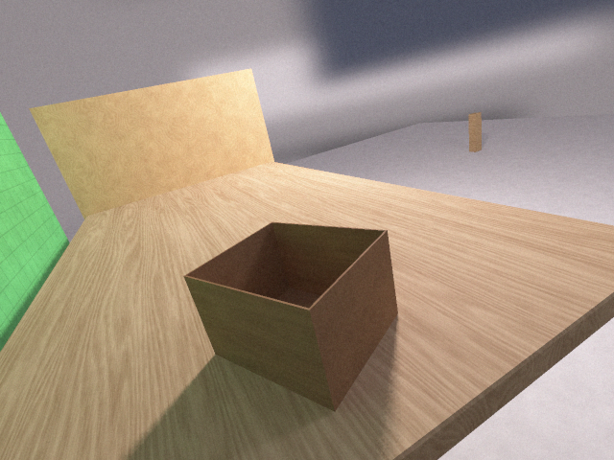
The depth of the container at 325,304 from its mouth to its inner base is 89 mm.
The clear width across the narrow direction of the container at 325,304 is 118 mm.
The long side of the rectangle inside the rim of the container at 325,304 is 138 mm.
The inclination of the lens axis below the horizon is 22°.
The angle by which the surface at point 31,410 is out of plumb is 90°.
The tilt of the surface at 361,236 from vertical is 0°.
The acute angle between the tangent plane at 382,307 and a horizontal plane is 90°.
